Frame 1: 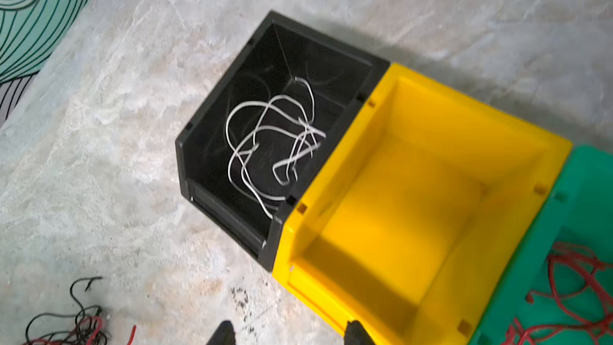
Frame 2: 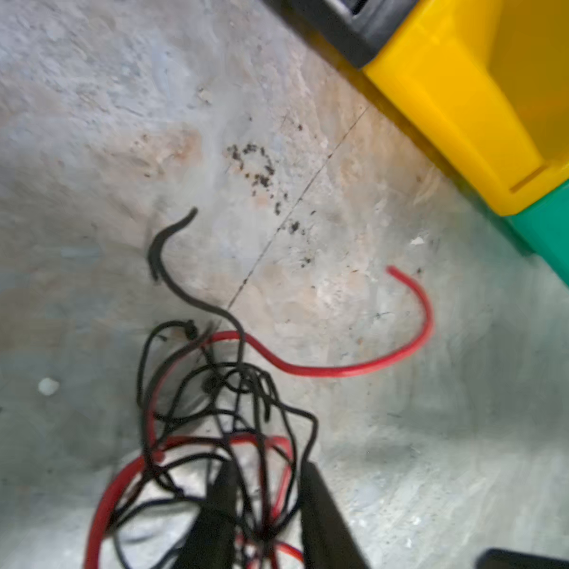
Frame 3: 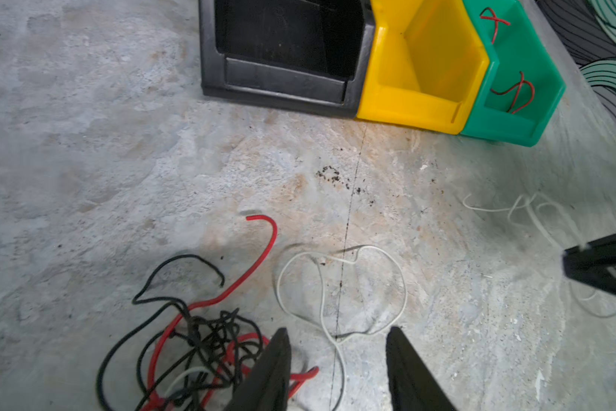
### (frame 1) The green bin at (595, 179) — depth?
6.1 in.

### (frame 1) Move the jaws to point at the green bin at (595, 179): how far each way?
Right: 7.2 in; up: 0.8 in.

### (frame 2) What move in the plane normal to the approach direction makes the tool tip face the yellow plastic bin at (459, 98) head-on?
Right: 3.2 in; up: 3.8 in.

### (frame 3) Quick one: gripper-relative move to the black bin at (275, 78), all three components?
Left: 1.7 in; up: 2.9 in; forward: 5.7 in.

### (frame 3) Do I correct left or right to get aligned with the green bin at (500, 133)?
Right.

